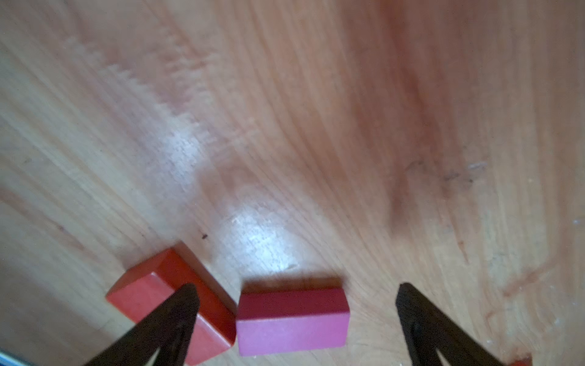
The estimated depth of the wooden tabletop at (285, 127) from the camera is 3 in.
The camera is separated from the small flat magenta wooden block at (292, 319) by 4 in.
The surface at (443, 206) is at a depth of 4 in.
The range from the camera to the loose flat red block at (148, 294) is 4 in.
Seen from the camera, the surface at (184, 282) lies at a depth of 4 in.
